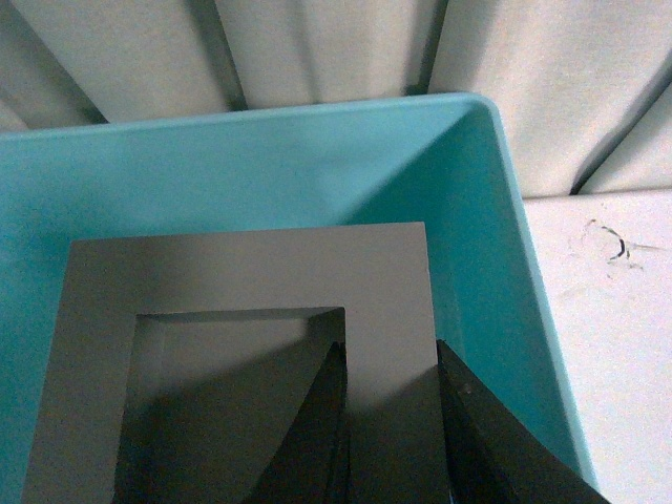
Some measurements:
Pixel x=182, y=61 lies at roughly seven inches from the camera.
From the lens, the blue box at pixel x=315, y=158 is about eight inches away.
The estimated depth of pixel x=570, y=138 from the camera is nine inches.
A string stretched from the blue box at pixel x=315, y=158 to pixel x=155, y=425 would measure five inches.
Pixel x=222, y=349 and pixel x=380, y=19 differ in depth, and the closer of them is pixel x=222, y=349.
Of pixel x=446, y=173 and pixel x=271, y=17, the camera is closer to pixel x=271, y=17.
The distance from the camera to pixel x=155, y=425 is four inches.
